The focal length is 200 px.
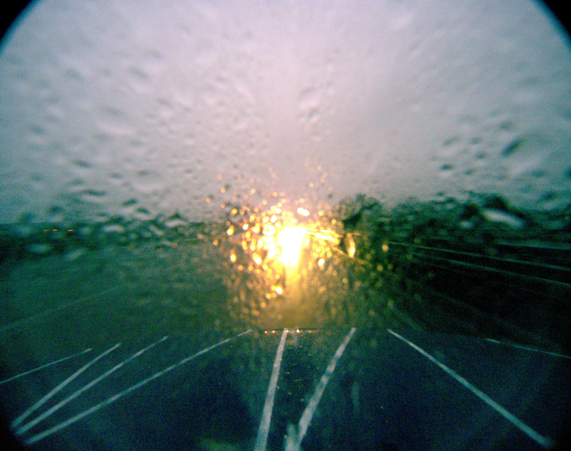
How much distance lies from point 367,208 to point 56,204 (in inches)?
2101

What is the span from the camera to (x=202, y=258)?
1135cm

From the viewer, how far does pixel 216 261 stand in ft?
33.6

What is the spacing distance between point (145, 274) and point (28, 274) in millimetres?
5668

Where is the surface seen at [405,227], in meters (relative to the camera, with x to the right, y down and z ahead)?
(21.00, -0.05, 35.31)

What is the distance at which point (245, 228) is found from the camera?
2724 inches

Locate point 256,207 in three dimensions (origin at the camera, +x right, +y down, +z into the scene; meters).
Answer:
(-10.91, -7.43, 73.56)

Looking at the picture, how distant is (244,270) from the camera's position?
791 centimetres

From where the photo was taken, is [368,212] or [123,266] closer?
[123,266]

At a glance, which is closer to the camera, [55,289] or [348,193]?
[55,289]

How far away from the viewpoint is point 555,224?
94.1 feet

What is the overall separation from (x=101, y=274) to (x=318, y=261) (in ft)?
29.7

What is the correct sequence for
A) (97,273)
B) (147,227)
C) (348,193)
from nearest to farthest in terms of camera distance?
(97,273) → (147,227) → (348,193)

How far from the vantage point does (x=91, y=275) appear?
796 centimetres

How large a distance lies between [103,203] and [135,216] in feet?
32.8

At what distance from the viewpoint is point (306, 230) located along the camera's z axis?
40240mm

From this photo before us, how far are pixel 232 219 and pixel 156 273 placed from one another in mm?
35452

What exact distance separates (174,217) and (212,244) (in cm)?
3792

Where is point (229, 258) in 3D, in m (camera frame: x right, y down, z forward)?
(-3.12, 1.69, 10.93)

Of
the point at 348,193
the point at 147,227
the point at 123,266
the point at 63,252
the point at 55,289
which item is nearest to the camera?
the point at 55,289

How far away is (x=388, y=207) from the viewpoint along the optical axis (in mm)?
45920

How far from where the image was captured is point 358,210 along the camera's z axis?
60126 mm

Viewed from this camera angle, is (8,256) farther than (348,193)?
No
